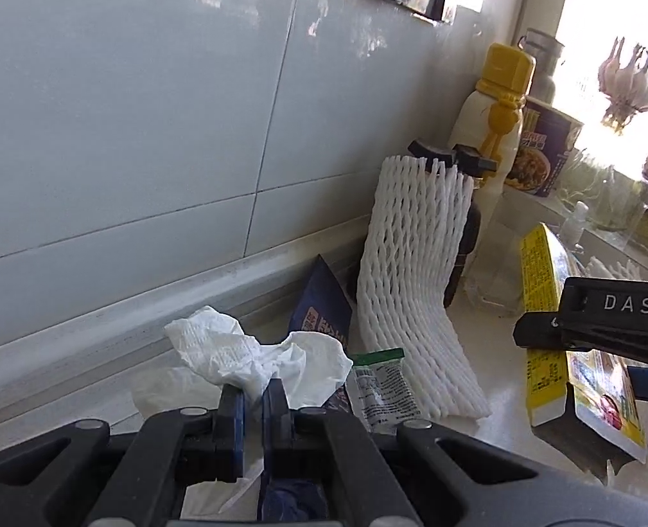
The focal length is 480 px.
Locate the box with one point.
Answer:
(545, 286)

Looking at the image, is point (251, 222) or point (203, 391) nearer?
point (203, 391)

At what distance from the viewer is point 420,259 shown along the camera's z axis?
0.338 m

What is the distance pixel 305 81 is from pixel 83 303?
17.3cm

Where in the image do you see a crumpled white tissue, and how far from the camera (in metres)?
(250, 357), 0.124 metres

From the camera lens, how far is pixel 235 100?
0.718ft

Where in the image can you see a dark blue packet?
[324,302]

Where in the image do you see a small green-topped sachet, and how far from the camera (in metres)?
[381, 385], 0.296 metres

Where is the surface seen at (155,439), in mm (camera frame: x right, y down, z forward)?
(-30, 33, 76)

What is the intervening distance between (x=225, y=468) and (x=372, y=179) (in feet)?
1.040

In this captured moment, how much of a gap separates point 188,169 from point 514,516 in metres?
0.204

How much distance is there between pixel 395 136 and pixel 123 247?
24.6 centimetres

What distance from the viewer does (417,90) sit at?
0.365 metres

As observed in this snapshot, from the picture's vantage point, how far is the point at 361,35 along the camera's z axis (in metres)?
0.274

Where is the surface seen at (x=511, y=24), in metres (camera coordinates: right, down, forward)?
(0.238, -0.286, 0.475)

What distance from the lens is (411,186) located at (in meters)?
0.328

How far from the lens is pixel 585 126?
43.6 cm

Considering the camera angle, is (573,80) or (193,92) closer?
(193,92)

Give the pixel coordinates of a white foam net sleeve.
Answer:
(417, 292)

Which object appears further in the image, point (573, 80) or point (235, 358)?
point (573, 80)

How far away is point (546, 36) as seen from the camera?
1.330ft

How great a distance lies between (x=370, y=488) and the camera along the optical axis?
6.5 centimetres
